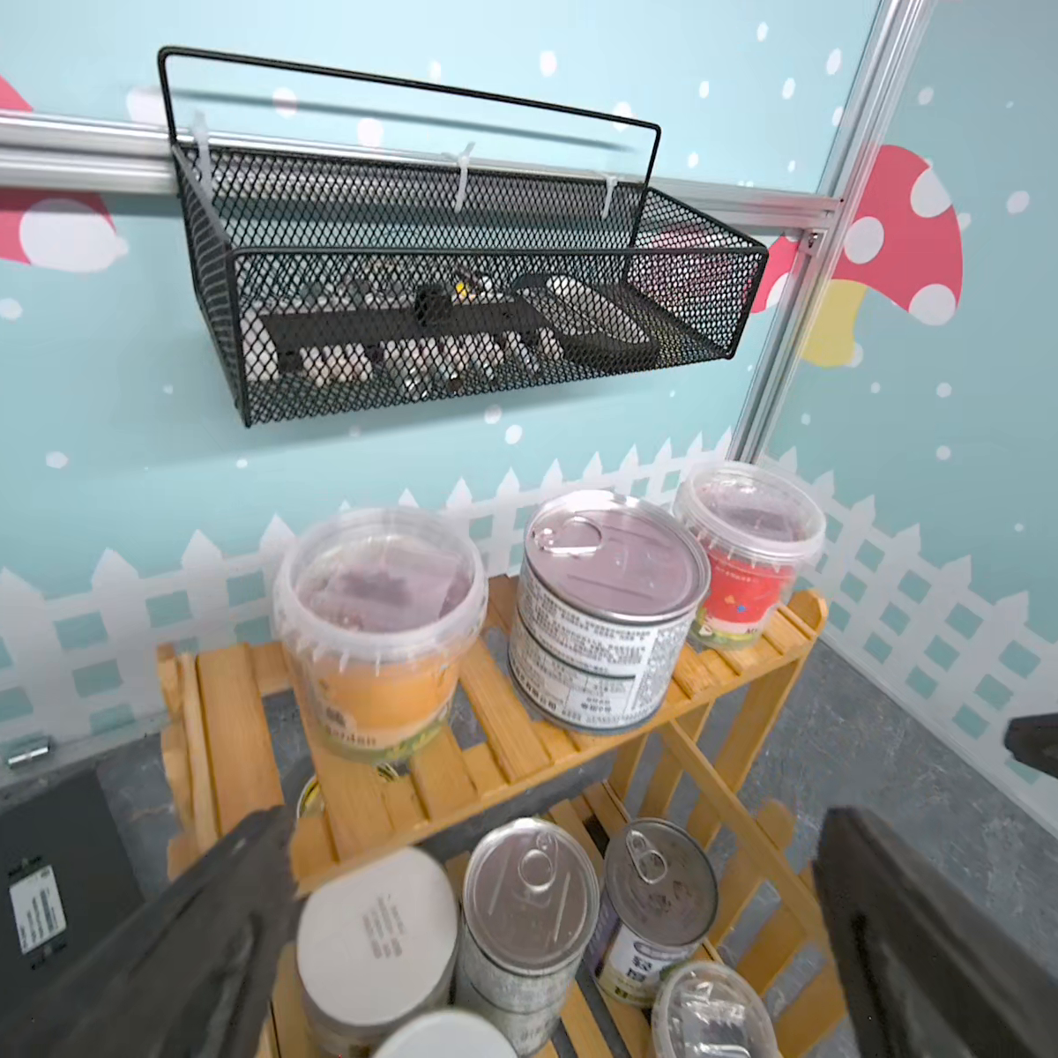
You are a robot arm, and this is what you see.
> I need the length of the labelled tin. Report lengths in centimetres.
9.3 centimeters.
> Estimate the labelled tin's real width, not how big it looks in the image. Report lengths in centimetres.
6.6 centimeters.
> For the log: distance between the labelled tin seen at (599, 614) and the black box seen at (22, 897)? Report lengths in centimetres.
43.9 centimeters.
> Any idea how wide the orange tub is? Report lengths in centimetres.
6.3 centimeters.
